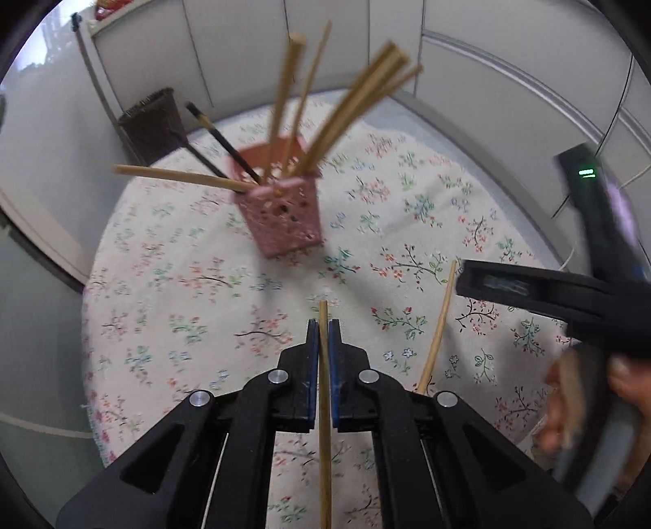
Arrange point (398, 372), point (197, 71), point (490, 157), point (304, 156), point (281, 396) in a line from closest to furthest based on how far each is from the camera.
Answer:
1. point (281, 396)
2. point (304, 156)
3. point (398, 372)
4. point (490, 157)
5. point (197, 71)

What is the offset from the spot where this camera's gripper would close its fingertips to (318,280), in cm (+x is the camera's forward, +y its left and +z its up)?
(12.5, 0.7, 2.0)

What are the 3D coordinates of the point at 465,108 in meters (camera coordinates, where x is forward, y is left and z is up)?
(0.643, -0.485, 0.550)

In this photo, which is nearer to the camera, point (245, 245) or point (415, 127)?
point (245, 245)

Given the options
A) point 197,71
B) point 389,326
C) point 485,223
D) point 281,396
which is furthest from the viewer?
point 197,71

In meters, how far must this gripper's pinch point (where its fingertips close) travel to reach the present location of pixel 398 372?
0.116

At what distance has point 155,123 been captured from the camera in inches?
25.25

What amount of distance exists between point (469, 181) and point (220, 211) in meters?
0.355

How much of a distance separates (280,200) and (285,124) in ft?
0.942

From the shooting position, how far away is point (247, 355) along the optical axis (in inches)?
8.67

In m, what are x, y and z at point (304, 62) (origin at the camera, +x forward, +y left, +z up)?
(0.893, 0.101, 0.959)

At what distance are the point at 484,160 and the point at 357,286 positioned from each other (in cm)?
79.9

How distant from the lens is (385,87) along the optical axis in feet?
0.362

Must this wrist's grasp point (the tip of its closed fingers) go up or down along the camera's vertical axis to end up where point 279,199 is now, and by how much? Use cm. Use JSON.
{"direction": "up", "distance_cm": 9.0}

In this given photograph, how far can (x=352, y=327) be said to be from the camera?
22.9cm

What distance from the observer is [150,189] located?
34.6cm

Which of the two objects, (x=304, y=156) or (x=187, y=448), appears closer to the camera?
(x=187, y=448)

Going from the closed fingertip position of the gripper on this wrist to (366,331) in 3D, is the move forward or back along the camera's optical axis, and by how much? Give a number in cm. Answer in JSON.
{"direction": "forward", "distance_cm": 9.6}

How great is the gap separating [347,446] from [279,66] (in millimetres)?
1298

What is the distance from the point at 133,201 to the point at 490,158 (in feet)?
3.262

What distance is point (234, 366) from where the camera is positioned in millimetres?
215

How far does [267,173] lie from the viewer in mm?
192

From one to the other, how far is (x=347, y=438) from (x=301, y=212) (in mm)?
206

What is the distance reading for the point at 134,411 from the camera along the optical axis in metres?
0.182

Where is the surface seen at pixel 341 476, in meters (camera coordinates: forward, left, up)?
(0.159, -0.014, -0.181)

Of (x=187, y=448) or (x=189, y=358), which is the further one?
(x=189, y=358)

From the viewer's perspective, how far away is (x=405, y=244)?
0.887ft
